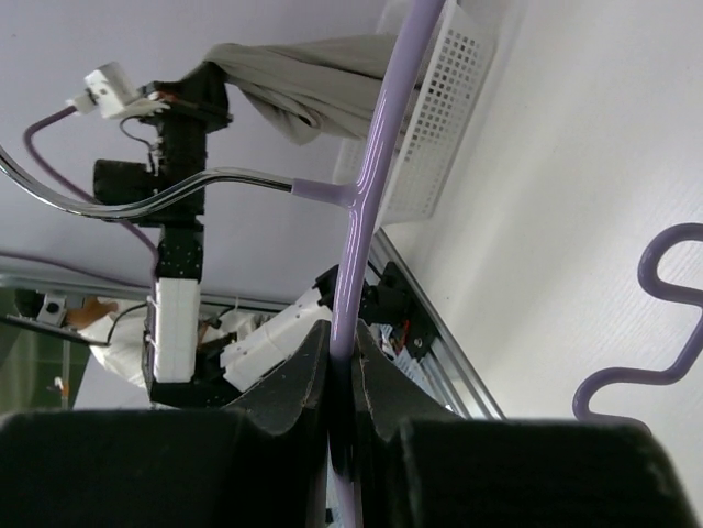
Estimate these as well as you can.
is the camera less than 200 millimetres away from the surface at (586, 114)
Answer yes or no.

No.

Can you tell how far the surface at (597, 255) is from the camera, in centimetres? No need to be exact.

It's 41 centimetres away.

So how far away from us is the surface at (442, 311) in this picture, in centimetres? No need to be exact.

That's 63 centimetres.

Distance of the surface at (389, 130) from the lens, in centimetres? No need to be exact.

Its depth is about 9 centimetres.

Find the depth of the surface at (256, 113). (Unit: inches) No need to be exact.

31 inches or so.

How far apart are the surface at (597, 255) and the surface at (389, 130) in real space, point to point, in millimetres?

Straight line: 395 millimetres.

